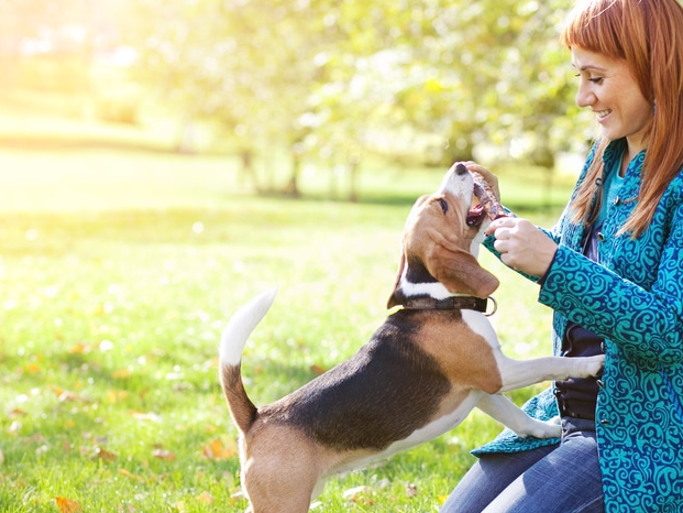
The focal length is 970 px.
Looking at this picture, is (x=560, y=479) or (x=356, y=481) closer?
(x=560, y=479)

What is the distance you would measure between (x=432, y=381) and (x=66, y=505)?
1849mm

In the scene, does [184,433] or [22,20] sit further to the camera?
[22,20]

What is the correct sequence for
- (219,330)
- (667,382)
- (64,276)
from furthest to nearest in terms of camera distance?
(64,276) → (219,330) → (667,382)

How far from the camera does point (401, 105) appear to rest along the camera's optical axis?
49.6 ft

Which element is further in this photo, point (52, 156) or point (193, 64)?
point (52, 156)

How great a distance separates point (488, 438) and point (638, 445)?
235 centimetres

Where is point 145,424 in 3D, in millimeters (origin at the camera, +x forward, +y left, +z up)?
(5837, 1171, -1006)

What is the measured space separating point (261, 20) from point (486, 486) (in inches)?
742

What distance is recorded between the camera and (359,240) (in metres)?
17.7

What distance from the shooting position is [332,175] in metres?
31.8

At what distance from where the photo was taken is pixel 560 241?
13.4 ft

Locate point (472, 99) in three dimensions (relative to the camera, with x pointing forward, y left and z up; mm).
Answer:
(14006, -1889, 2257)

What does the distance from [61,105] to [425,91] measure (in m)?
61.1

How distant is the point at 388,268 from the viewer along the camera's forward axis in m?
13.2

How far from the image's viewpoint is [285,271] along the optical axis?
42.5 feet

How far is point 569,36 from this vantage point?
3.64 m

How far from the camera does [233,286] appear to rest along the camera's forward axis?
1126cm

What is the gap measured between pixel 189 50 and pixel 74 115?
45866 millimetres

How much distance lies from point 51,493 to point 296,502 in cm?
167

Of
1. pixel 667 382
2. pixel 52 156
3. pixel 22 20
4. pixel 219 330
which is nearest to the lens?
pixel 667 382

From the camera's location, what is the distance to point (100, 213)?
24.0 meters

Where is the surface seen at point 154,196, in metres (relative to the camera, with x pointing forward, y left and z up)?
(31.77, 6.03, 1.92)
